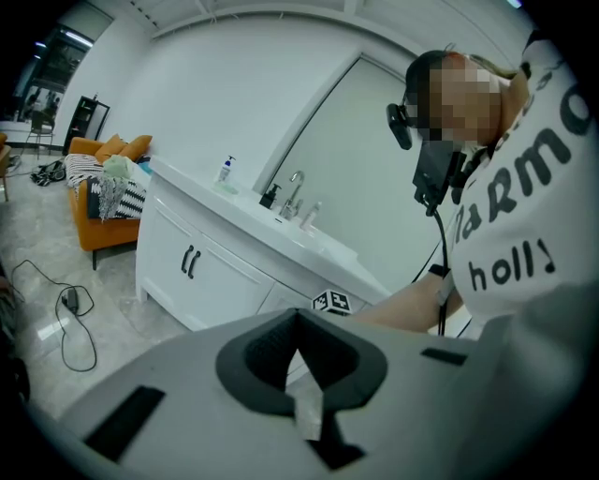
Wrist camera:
(1) How much distance separates the camera from point column 236, row 247 in meters? Roughly is fine. Format: JSON
Solution: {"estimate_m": 0.42}
(2) Quick one: depth of point column 313, row 265 in meters? Roughly is fine. Format: JSON
Solution: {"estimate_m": 0.37}
(3) Point column 307, row 150 — depth in meters? Roughly is fine. Format: JSON
Solution: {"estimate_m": 0.93}
(4) distance from camera to point column 382, row 247 in meters? Roughly is fine. Format: JSON
Solution: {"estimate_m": 1.05}
